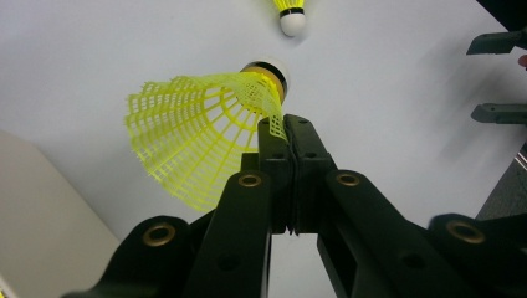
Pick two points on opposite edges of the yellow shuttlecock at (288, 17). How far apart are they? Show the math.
Actual size ≈ 2.6 cm
Endpoints: (280, 18), (305, 16)
Size in the image = √((305 - 280)² + (18 - 16)²) = 25 px
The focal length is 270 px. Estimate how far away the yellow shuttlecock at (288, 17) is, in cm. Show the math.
Distance = focal length × actual size / size in the image = 270 × 2.6 / 25 = 28.1 cm
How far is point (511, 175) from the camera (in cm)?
32.1
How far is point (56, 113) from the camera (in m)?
0.24
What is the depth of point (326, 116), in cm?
28.9
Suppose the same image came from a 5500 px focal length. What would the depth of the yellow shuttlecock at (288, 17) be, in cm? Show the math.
Distance = focal length × actual size / size in the image = 5500 × 2.6 / 25 = 572.0 cm
